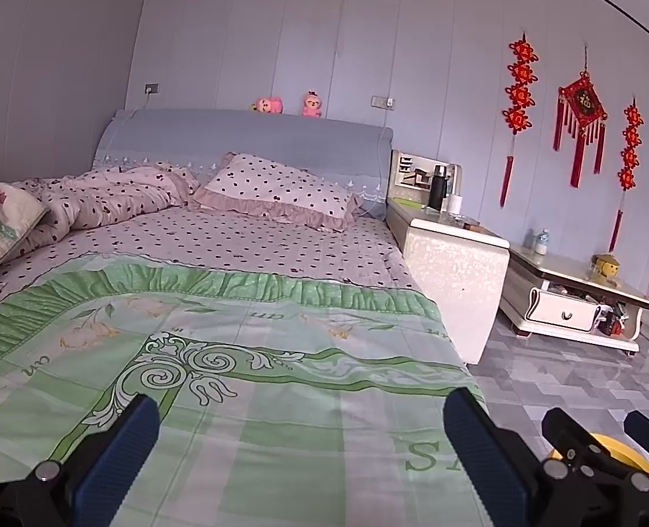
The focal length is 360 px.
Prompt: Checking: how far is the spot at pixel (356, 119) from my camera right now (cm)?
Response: 229.9

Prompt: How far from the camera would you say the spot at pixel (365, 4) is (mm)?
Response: 2050

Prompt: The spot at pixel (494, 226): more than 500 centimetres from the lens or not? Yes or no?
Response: No

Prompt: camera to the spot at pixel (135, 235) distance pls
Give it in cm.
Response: 109.8

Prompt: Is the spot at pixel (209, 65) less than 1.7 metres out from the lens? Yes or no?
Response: No

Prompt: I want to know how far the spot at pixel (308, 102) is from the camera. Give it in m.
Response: 2.234

